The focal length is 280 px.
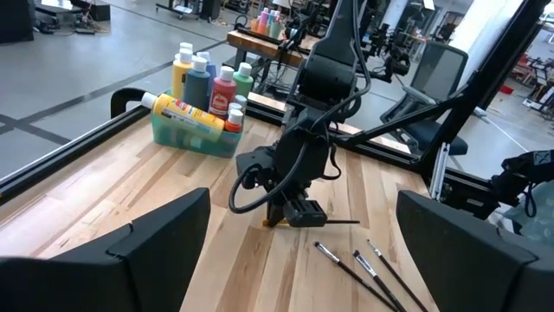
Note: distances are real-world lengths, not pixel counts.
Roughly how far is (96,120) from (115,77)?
0.852 m

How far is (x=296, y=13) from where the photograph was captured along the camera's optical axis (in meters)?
1.663

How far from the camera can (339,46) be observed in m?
0.376

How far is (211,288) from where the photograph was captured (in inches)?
14.21

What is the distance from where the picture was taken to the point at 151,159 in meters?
0.534

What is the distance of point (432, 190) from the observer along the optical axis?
73.1 centimetres

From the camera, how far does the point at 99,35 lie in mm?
3548

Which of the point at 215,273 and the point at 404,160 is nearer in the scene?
the point at 215,273

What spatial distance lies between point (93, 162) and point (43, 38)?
11.883ft

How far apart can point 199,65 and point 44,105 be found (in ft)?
7.056

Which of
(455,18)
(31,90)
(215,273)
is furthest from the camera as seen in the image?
(455,18)

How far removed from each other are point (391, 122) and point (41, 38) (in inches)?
150.98

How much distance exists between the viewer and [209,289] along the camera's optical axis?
0.359 metres

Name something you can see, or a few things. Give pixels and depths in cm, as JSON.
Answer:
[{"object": "translucent green tray", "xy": [191, 138], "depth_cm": 57.6}]

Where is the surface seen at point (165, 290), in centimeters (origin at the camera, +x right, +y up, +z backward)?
(-3.1, -3.6, -7.6)

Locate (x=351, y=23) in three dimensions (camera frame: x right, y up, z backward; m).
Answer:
(0.103, 0.189, -0.392)

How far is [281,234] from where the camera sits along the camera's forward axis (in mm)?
470

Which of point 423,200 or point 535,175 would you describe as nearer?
point 423,200
